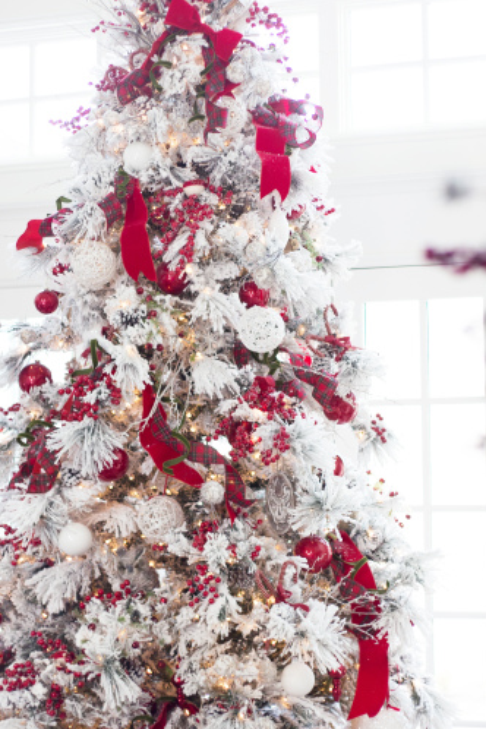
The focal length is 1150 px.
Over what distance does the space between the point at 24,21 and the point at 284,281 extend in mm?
2133

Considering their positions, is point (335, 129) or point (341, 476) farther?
point (335, 129)

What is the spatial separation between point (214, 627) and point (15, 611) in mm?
573

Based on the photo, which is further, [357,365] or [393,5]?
[393,5]

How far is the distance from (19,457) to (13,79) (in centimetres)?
209

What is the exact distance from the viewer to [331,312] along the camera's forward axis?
3.01m

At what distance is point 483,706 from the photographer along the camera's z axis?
12.6 feet

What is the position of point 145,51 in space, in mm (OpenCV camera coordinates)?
(-251, -807, 2925)

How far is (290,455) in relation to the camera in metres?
2.76

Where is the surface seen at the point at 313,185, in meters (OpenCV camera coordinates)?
(0.18, -0.46, 2.92)

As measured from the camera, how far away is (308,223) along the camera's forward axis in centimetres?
298

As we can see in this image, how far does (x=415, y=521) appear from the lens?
3977 mm

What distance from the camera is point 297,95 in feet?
13.2

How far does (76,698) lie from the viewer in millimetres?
2784

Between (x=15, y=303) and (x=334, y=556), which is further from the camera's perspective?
(x=15, y=303)

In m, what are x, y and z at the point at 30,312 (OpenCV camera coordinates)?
(-0.80, -0.20, 4.29)

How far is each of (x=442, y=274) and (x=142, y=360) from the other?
5.11 ft

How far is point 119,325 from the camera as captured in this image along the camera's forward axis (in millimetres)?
2785

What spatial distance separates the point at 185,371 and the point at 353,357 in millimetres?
428

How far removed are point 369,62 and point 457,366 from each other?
115cm

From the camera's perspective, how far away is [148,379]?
2.74 m
